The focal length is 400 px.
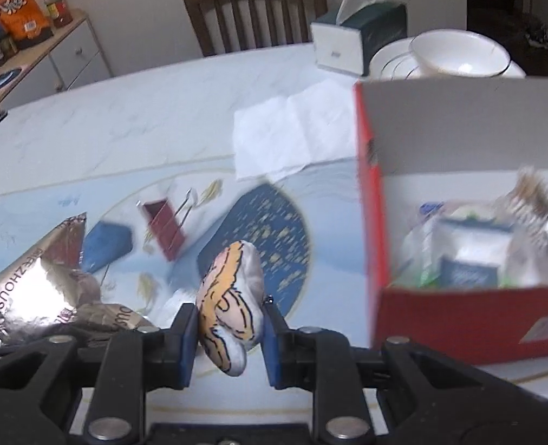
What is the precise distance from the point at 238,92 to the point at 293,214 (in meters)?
0.27

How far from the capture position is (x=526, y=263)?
23.9 centimetres

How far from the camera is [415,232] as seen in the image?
24.7 cm

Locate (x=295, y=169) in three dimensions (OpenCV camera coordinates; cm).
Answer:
(2.4, -5.6, 42.7)

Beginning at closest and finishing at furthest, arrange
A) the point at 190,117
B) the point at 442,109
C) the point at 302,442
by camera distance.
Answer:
the point at 302,442, the point at 442,109, the point at 190,117

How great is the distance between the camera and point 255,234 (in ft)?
1.23

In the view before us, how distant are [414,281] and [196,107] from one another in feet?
1.41

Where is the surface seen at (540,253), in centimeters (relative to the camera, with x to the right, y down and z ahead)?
(22.1, 2.6, 28.0)

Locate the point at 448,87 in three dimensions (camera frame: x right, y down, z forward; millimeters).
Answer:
(155, -116, 317)

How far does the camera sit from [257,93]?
555 millimetres

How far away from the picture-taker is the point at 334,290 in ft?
1.05

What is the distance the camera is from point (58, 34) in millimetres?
1038

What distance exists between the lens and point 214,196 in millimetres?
422

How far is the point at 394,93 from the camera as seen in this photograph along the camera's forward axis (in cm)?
32.9

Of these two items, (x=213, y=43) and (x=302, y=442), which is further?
(x=213, y=43)

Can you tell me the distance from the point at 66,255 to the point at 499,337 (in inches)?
10.02

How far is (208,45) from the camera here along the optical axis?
1.25 meters

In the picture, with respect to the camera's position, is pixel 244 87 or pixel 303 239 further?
pixel 244 87

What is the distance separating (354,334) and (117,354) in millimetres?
239

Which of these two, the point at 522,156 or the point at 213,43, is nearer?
the point at 522,156

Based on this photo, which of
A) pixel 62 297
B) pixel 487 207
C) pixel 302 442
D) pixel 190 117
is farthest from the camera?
pixel 190 117

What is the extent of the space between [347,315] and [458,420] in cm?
25.2

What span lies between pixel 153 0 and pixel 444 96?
1164 millimetres
